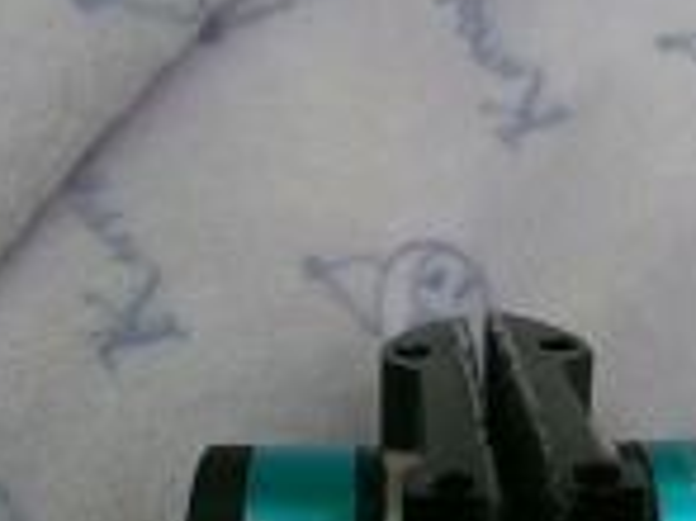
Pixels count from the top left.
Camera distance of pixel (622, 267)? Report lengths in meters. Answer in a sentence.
From where the picture was taken, pixel (622, 267) is about 0.117 m away.
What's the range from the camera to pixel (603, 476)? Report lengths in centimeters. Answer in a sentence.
Seen from the camera, pixel (603, 476) lies at a depth of 7.9 cm.
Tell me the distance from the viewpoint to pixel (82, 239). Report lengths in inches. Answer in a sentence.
In this image, the depth of pixel (82, 239) is roughly 4.9 in.
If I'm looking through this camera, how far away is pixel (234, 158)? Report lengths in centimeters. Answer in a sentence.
Relative to the camera, pixel (234, 158) sits at a depth of 13.0 cm.
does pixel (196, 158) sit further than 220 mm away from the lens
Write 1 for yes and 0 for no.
0
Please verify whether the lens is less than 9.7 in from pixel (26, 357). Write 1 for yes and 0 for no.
1
